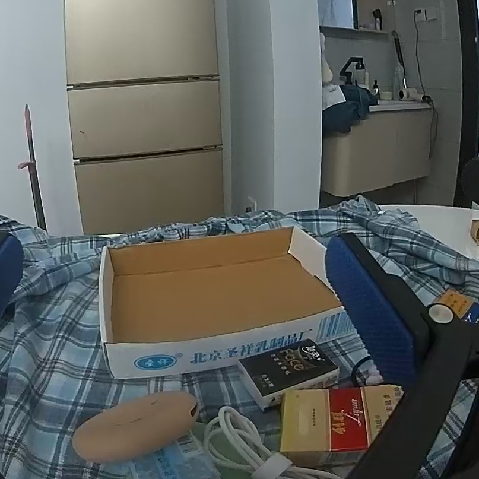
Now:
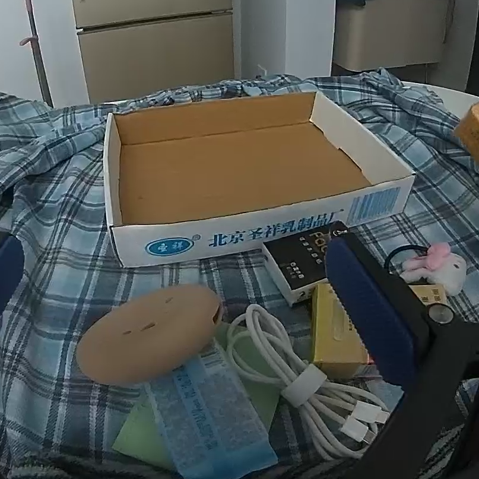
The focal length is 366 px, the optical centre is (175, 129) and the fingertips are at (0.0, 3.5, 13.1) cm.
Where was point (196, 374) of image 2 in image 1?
[175, 457]
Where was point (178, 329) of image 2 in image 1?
[161, 420]
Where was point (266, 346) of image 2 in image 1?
[237, 440]
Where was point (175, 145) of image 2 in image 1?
[163, 277]
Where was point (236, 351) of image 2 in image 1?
[211, 444]
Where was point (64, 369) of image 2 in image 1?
[59, 456]
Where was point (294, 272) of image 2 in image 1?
[264, 382]
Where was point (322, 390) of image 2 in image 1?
[287, 473]
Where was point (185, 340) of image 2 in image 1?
[166, 428]
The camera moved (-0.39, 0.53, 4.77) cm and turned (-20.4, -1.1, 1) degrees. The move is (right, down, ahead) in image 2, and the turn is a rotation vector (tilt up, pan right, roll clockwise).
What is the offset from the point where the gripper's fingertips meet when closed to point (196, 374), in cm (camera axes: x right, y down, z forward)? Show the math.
In image 1: (175, 457)
Lens distortion: too large to triangulate
Estimated depth ≈ 14.0 cm
Right of the camera ≈ 1.0 cm
Down from the camera ≈ 11.2 cm
Offset = (right, down, depth) − fingertips = (1.0, 11.2, 14.0) − (0.0, 3.5, 13.1) = (1.0, 7.7, 0.9) cm
Between the fingers? no
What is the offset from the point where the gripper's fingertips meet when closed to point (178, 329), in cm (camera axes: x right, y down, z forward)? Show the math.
In image 1: (161, 420)
Lens distortion: too large to triangulate
Estimated depth ≈ 14.7 cm
Right of the camera ≈ 0.2 cm
Down from the camera ≈ 9.0 cm
Offset = (right, down, depth) − fingertips = (0.2, 9.0, 14.7) − (0.0, 3.5, 13.1) = (0.2, 5.5, 1.6) cm
Between the fingers? no
